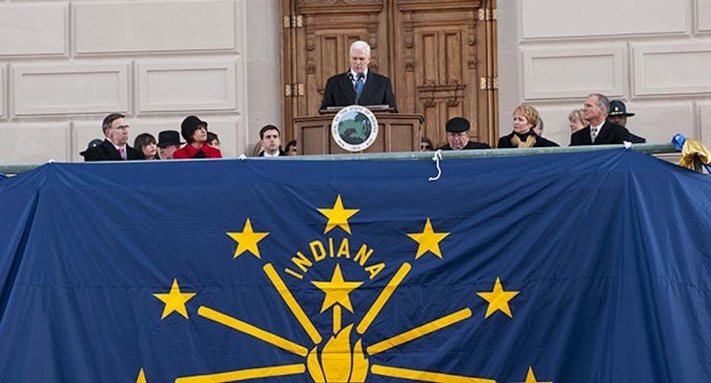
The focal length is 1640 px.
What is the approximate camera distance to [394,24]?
63.0 ft

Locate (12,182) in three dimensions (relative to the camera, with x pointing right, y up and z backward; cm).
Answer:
(-256, 7, -1227)

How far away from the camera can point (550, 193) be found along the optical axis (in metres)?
11.8

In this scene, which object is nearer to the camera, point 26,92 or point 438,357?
point 438,357

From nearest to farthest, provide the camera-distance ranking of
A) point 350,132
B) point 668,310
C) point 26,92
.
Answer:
point 668,310
point 350,132
point 26,92

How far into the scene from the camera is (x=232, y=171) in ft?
39.6

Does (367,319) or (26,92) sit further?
(26,92)

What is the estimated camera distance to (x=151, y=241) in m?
12.0

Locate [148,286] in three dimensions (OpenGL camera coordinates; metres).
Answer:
(-1.50, -0.69, -11.91)

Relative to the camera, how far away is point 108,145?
612 inches

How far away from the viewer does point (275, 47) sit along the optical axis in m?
19.2

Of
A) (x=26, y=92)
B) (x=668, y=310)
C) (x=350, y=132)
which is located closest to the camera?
(x=668, y=310)

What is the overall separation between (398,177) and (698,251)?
2.21 metres

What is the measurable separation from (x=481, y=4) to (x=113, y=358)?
28.5 feet

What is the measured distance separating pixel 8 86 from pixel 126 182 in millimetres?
7294

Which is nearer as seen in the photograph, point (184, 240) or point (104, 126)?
point (184, 240)

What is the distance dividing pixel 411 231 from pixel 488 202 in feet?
1.93

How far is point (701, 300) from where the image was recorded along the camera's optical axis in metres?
11.6

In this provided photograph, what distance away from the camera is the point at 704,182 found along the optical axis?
39.0 ft

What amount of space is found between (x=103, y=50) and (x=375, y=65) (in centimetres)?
314

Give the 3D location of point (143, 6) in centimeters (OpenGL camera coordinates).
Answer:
(-242, 213, -1883)

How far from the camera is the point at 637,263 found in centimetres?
1155

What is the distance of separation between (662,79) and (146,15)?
588cm
